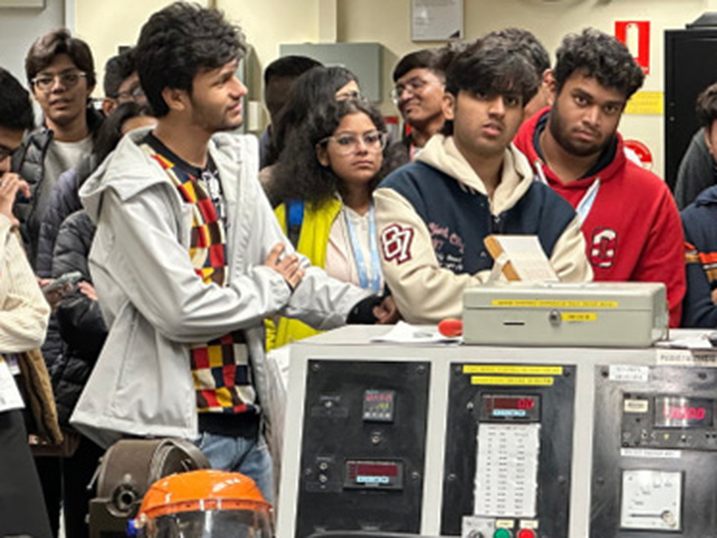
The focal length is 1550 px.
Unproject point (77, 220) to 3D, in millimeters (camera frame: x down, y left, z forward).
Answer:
(-130, 742, 4088)

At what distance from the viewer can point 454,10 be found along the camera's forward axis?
8047mm

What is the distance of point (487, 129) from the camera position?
3174mm

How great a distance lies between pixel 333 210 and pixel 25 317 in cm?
88

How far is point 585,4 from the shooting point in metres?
7.94

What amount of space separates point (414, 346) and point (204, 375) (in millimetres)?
1048

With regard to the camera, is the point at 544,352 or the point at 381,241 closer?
the point at 544,352

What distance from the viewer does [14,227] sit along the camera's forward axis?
3620 millimetres

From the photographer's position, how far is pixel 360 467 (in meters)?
2.13

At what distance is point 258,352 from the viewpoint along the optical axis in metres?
3.21

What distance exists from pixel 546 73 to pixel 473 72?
1011mm

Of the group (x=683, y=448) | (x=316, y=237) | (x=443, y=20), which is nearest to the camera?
(x=683, y=448)

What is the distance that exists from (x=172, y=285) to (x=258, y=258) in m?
0.30

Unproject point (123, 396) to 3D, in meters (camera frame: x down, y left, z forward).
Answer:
(0.26, 0.47, 3.10)

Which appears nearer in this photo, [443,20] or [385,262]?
[385,262]

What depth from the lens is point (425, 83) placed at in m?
4.93

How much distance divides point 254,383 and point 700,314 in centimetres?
99

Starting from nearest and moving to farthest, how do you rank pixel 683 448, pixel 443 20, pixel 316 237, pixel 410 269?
pixel 683 448, pixel 410 269, pixel 316 237, pixel 443 20

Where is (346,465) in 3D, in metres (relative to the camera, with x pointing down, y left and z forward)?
(0.27, 0.02, 2.13)

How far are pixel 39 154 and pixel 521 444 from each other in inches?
114

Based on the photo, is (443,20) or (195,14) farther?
(443,20)

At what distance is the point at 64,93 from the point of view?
481cm

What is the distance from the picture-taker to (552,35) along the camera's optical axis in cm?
800
